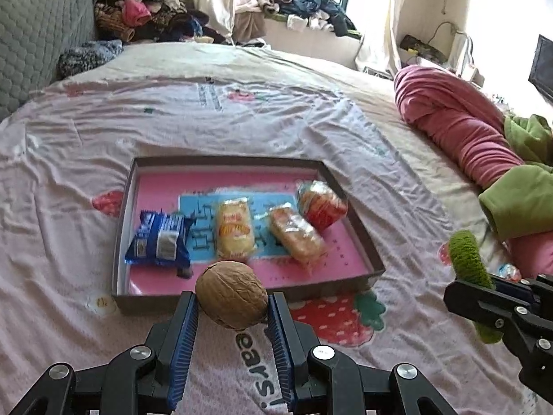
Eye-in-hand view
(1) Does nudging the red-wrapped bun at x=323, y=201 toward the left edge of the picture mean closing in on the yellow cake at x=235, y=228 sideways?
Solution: Yes
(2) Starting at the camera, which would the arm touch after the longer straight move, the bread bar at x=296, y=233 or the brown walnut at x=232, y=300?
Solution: The bread bar
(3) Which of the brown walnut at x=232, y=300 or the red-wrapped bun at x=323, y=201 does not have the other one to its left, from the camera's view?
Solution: The brown walnut
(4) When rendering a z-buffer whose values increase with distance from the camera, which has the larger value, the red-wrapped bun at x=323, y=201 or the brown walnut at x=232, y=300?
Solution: The red-wrapped bun
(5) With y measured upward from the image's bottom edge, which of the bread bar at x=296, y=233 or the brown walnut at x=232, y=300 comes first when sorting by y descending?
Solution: The bread bar
